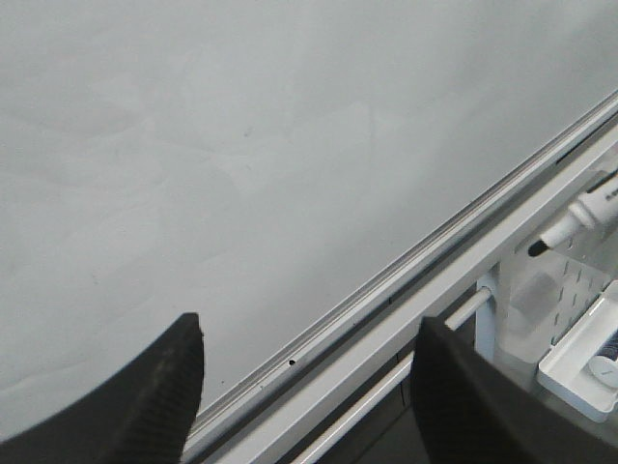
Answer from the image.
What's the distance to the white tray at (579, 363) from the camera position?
about 0.581 metres
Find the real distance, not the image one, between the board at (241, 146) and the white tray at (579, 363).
about 0.575 metres
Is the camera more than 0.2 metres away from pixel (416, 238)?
yes
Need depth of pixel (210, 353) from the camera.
about 0.210 metres
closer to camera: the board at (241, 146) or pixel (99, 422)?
pixel (99, 422)
